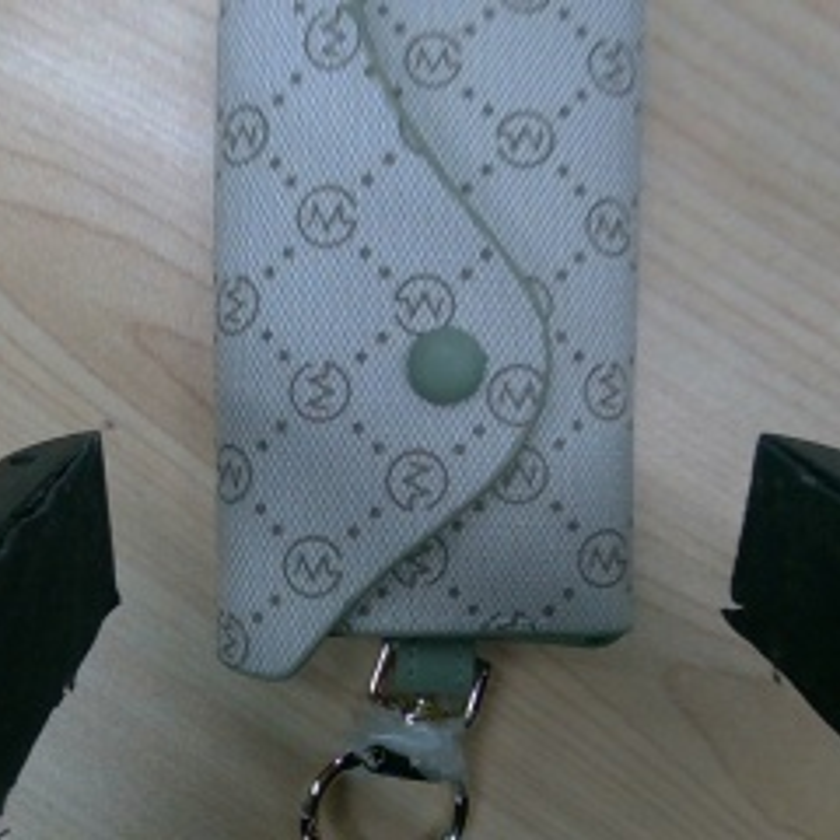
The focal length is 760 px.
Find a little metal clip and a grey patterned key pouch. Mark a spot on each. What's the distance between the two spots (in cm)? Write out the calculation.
Little metal clip: pixel (414, 726), depth ~ 12.0 cm
Grey patterned key pouch: pixel (432, 117), depth ~ 11.0 cm
Offset in the image plane ~ 9.2 cm
Depth offset = 12.0 - 11.0 = 1.0 cm
Straight-line distance = sqrt(offset in the image plane**2 + depth offset**2) = sqrt(9.2**2 + 1.0**2) = 9.3 cm
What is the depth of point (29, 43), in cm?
12.9
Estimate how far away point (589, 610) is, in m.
0.110
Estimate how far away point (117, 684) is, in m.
0.131
